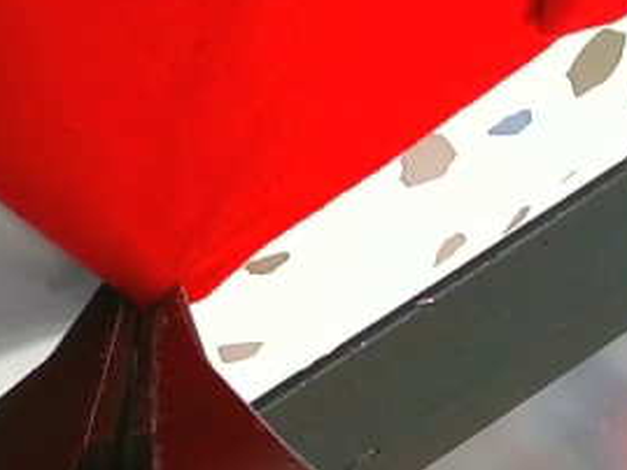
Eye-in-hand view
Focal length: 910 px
Q1. How much distance separates the camera from the spot at column 355, row 457?
A) 161 mm B) 264 mm
A1. B

Q2. What's the distance between the spot at column 355, row 457 and the spot at column 602, row 324?
A) 94 mm B) 67 mm
A2. A

Q3. Which is closer: the spot at column 71, row 392, the spot at column 602, row 324?
A) the spot at column 71, row 392 B) the spot at column 602, row 324
A3. A

Q4. Find the distance between the spot at column 103, row 406 and the camera.
A) 46 mm B) 91 mm
A4. B

Q5. What's the camera's distance to the spot at column 269, row 119?
A) 65 mm B) 280 mm C) 582 mm D) 135 mm
A5. D

